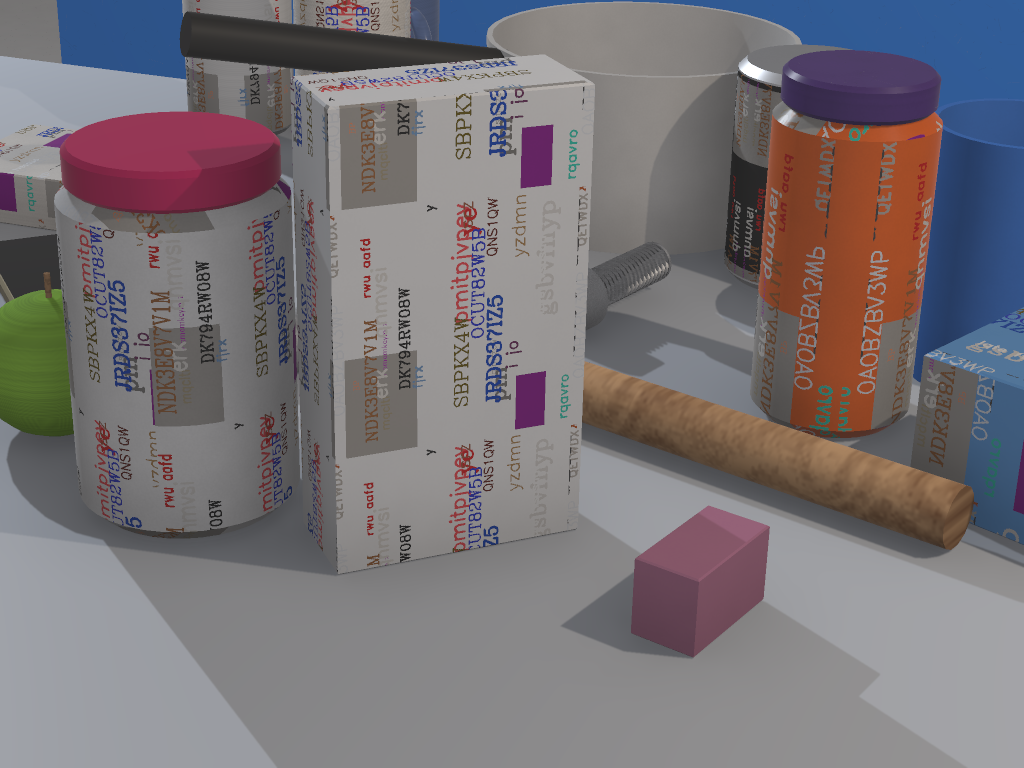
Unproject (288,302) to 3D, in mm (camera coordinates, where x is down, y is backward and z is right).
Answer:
(-30, -669, -81)

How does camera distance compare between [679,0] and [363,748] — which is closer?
[363,748]

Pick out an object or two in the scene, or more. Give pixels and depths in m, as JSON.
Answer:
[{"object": "block", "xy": [699, 580], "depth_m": 0.599}, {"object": "jar", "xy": [845, 241], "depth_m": 0.725}]

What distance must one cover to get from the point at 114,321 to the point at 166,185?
54mm

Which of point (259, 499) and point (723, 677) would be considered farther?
point (259, 499)

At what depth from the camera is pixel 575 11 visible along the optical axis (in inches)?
41.99

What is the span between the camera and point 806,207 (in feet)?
2.383

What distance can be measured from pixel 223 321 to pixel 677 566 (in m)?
0.179

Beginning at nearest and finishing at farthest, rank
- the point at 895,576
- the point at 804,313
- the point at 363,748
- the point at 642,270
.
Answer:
the point at 363,748
the point at 895,576
the point at 804,313
the point at 642,270

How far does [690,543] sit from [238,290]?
0.586ft

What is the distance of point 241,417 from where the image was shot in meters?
0.661

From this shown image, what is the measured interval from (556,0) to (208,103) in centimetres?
40.6

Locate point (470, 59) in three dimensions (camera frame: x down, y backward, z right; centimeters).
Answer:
(-16.8, -95.4, -2.1)

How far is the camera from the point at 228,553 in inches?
26.32

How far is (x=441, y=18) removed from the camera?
1481mm

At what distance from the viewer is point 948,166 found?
2.549ft

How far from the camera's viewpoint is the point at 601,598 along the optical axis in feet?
2.116

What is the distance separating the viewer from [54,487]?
71.2 centimetres
